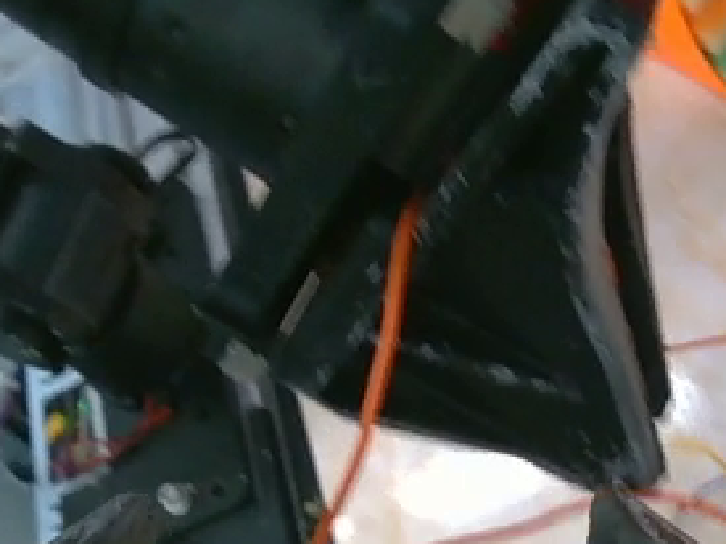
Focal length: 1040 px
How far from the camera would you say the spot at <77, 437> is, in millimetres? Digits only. 520
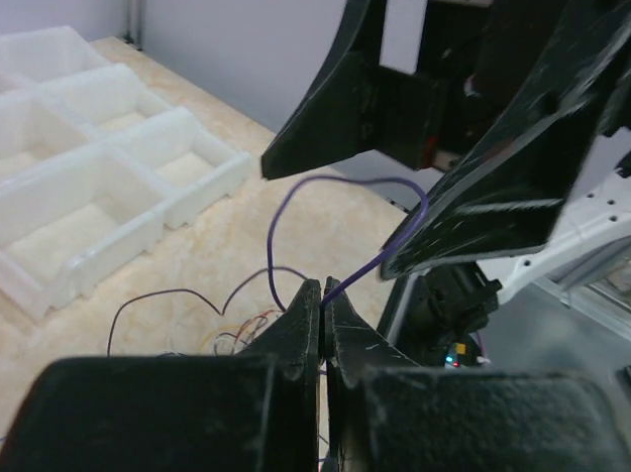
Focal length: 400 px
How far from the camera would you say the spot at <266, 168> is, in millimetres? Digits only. 205
